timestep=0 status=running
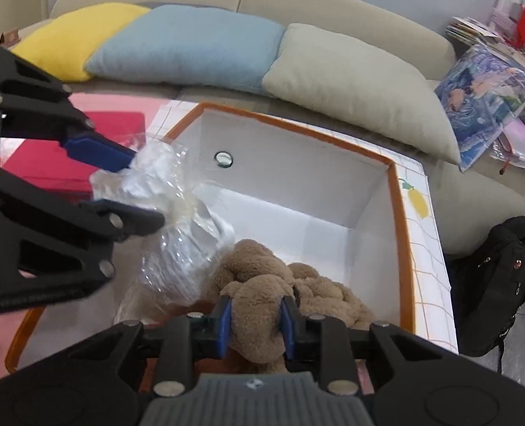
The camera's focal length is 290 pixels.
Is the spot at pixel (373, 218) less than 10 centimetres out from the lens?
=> no
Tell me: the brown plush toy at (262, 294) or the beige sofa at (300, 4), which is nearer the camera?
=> brown plush toy
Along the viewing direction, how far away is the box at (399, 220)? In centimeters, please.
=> 23.2
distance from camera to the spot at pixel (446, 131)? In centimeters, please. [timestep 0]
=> 52.9
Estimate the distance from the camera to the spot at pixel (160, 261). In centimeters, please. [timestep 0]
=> 15.9
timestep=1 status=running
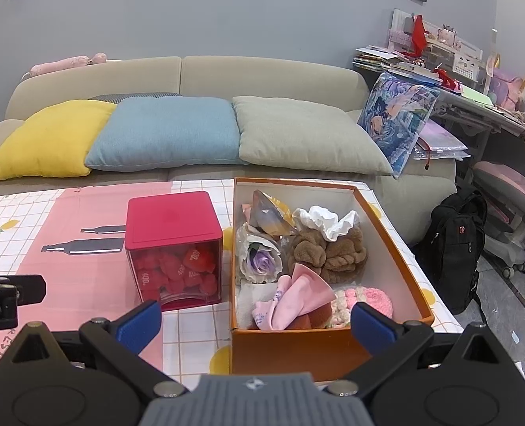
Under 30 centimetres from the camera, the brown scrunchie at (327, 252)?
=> no
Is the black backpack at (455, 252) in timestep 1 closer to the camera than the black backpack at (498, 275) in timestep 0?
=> no
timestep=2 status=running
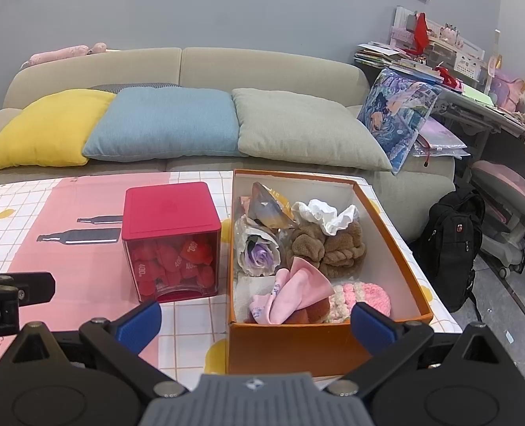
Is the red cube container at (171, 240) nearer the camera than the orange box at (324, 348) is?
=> no
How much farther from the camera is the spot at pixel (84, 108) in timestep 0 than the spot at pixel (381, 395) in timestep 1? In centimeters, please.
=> 42.0
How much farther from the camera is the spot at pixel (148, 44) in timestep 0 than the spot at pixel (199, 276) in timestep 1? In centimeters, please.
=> 15.2
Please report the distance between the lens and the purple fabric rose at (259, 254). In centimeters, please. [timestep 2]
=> 39.4
